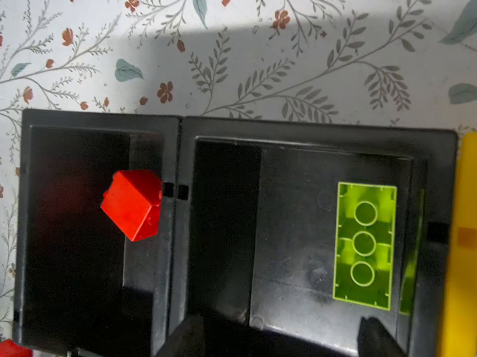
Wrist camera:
(1) relative to the green lego at (366, 202), is the black rectangular plastic bin at (238, 259) left or right in the picture?
Solution: Left
(2) If the gripper travels 5 centimeters the way it's pointing, do its fingertips stop short of the point level with the black rectangular plastic bin at (238, 259)? Reply YES or NO.
Solution: YES
(3) Looking at this image, if the gripper moves 4 centimeters forward, will the fingertips stop short of the green lego at (366, 202)? Reply YES or NO.
Solution: YES
